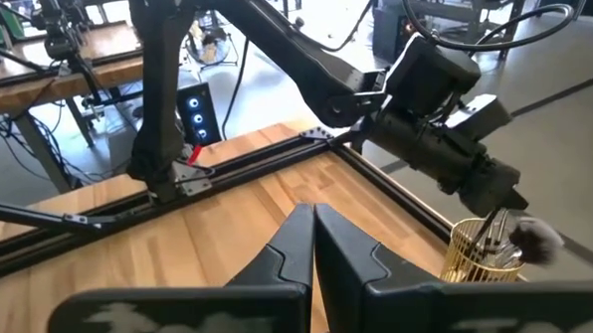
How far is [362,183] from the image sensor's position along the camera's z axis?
0.64 meters

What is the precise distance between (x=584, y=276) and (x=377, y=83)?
5.249ft

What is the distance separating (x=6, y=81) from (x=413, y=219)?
1627 millimetres

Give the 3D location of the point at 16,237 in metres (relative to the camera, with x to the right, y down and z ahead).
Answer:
(-0.494, 0.125, 0.552)

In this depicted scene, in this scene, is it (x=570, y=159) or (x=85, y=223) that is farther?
(x=570, y=159)

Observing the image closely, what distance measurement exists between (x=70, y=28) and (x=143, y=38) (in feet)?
3.94

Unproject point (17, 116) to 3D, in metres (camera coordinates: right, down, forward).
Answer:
(-1.113, -0.198, 1.246)

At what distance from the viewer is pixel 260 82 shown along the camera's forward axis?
326.6 centimetres

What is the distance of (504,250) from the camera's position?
0.38 m

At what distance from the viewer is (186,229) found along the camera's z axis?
572 millimetres

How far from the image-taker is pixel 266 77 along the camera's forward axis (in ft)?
10.99

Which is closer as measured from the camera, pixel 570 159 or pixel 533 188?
pixel 533 188

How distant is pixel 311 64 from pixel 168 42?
0.20 metres

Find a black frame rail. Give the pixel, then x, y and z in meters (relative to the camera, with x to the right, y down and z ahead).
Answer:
(270, 152), at (-0.059, -0.031, 0.720)

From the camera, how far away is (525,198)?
1.76m

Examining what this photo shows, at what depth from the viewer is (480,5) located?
2860mm

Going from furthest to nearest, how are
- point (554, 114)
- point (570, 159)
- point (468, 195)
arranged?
point (554, 114)
point (570, 159)
point (468, 195)

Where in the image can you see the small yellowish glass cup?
[483,250]

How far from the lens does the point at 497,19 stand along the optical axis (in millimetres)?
3545
